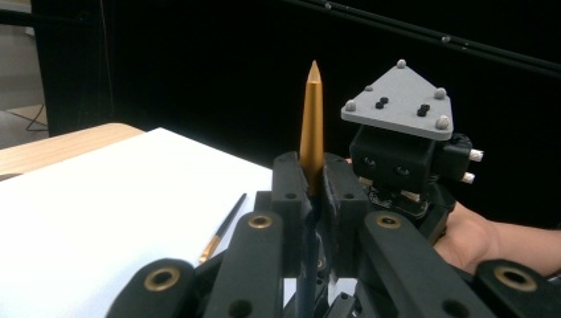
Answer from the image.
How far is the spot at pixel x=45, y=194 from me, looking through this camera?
32.0 centimetres.
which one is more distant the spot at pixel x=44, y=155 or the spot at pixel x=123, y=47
The spot at pixel x=123, y=47.
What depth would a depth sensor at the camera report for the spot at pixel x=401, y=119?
14.0 centimetres.
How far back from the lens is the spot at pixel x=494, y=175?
103.1 centimetres.
